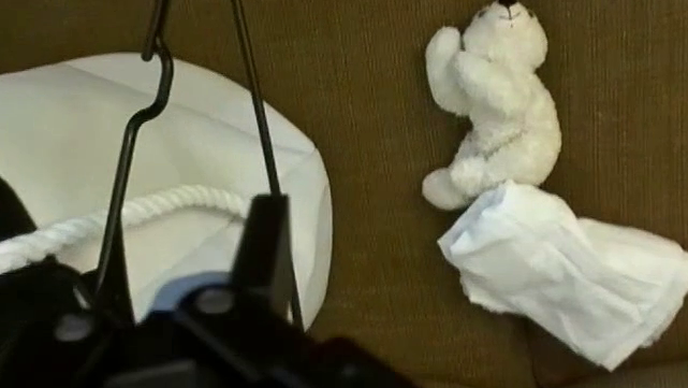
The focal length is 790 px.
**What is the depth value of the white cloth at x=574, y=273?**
26.2 in

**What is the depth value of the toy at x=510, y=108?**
25.1 in

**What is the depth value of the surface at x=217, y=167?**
24.1 in

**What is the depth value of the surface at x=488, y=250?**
26.8 in

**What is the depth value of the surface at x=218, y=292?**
4.7 in

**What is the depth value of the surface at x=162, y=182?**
21.4 in

